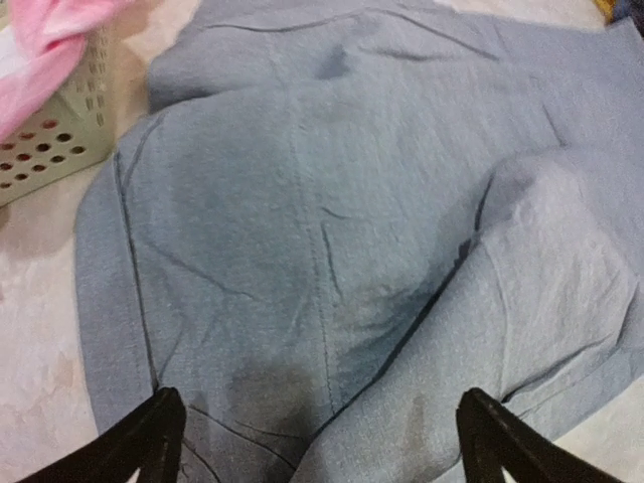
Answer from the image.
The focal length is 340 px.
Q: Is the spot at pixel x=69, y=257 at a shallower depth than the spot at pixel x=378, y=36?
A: yes
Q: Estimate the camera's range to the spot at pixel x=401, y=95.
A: About 20.7 cm from the camera.
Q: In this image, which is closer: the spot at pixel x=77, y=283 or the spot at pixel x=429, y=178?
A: The spot at pixel x=77, y=283, it seems.
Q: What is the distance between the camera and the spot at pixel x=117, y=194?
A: Close to 14.9 cm.
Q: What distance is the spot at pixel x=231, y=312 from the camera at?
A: Roughly 14.5 cm from the viewpoint.
